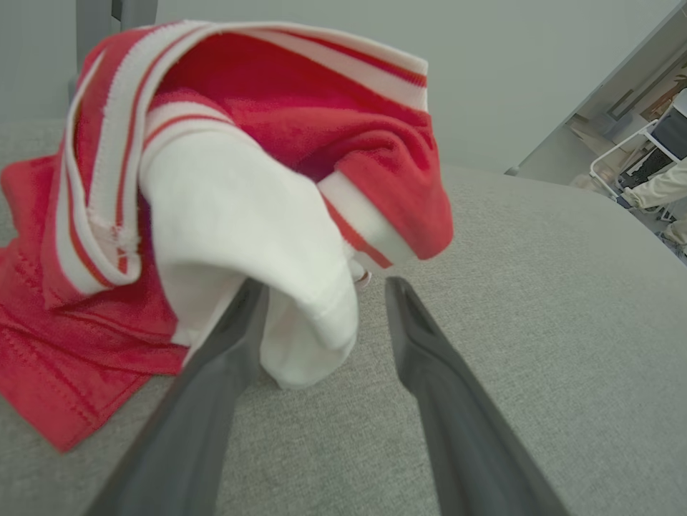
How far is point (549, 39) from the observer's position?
67.8 centimetres

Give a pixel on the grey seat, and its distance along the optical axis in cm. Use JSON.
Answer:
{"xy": [537, 322], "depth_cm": 26.5}

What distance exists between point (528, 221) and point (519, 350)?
200 mm

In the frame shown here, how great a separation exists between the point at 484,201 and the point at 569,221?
154mm

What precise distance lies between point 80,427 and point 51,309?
0.133ft

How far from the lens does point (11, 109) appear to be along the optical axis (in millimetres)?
381

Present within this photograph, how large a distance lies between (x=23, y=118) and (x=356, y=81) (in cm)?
50.9

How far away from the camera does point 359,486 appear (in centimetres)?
13.7

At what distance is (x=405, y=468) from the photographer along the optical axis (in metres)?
0.150

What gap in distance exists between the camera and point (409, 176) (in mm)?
108

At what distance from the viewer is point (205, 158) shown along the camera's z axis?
88 mm

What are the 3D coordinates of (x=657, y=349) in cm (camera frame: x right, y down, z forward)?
(27.9, 8.1, 32.7)

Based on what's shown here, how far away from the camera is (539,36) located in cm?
66.3

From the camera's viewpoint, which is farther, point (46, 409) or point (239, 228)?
point (46, 409)

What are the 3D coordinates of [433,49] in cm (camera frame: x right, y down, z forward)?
(14.8, -34.4, 58.9)

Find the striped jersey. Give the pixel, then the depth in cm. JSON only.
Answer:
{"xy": [256, 164], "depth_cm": 9.1}

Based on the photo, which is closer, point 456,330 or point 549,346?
point 456,330

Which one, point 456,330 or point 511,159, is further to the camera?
point 511,159

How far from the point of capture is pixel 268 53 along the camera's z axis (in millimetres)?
104
